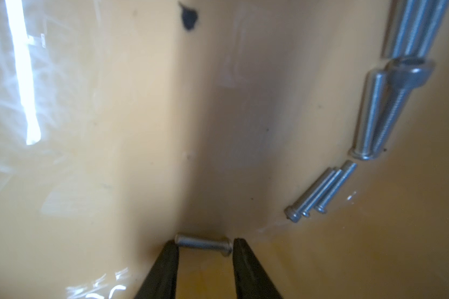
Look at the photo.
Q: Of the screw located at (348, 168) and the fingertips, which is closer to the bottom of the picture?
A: the fingertips
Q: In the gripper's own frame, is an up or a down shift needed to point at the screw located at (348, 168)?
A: up
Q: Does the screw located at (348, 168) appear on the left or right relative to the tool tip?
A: right
